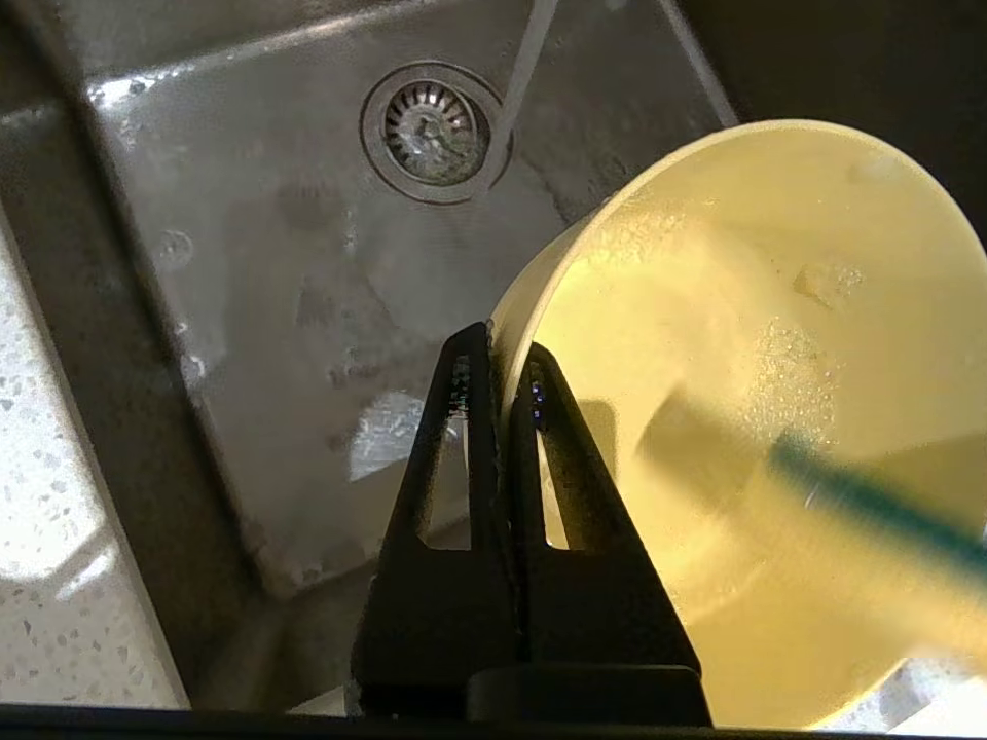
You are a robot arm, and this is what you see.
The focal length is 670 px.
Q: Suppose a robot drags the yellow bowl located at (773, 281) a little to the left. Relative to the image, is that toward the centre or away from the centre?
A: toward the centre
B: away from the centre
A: A: toward the centre
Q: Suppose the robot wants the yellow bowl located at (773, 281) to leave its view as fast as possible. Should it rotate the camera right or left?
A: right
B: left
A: B: left
